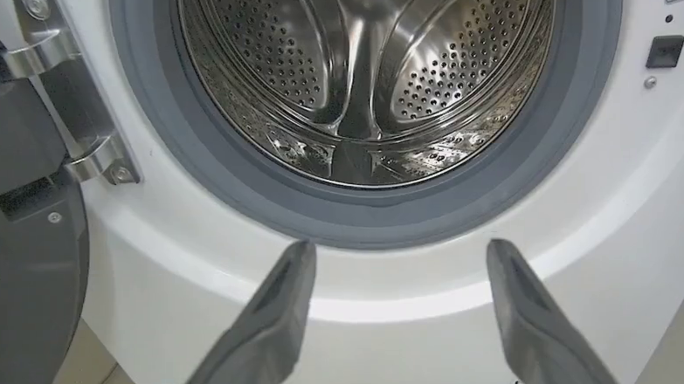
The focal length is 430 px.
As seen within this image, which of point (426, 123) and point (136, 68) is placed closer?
point (136, 68)

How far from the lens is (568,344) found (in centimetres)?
6.3

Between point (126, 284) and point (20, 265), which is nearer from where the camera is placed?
point (20, 265)

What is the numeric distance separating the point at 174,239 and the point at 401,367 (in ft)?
0.892

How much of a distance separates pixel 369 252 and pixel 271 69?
0.384 metres

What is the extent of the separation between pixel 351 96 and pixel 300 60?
9.2cm

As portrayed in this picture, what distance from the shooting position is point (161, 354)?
47.6 cm

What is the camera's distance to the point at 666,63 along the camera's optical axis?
28.1 centimetres

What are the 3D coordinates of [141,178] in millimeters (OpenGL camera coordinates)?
(-158, 10, -368)

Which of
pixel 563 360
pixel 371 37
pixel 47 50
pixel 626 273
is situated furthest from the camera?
pixel 371 37

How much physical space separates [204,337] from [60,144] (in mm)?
230

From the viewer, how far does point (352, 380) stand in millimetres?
488

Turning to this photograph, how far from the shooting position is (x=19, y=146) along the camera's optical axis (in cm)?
28.9

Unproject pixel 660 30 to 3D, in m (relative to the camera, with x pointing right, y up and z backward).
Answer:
(0.217, 0.113, -0.270)

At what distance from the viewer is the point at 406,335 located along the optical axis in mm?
434

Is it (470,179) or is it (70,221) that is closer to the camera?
(70,221)

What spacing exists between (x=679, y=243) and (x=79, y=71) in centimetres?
49.8

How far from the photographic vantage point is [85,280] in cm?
36.1

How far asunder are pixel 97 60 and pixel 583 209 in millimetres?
393

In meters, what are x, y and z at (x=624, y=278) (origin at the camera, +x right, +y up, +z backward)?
(0.270, -0.083, -0.373)

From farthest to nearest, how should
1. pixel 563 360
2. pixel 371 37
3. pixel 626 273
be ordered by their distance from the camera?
pixel 371 37
pixel 626 273
pixel 563 360

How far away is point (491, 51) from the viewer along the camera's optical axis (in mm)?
645

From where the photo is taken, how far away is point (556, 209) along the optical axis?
0.358 m
